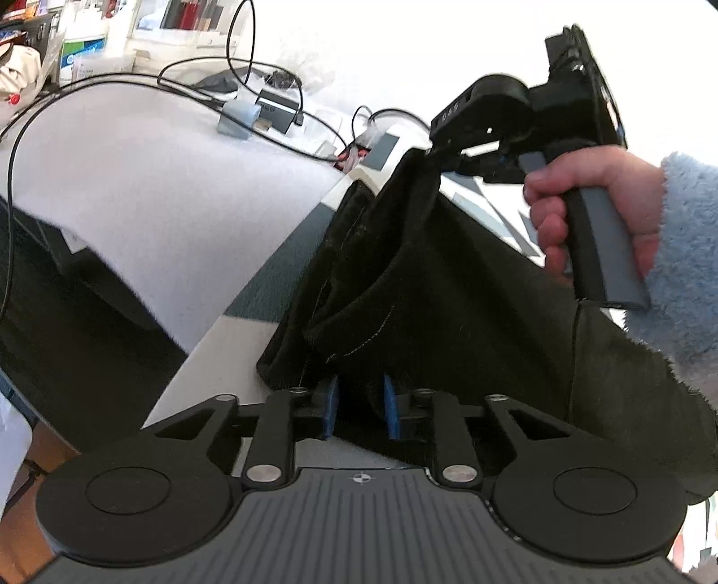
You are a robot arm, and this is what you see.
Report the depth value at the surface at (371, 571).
36 millimetres
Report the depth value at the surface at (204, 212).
188 millimetres
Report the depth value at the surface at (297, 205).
246 millimetres
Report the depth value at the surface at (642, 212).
123 millimetres
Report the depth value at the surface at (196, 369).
134 millimetres
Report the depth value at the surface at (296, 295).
187 millimetres
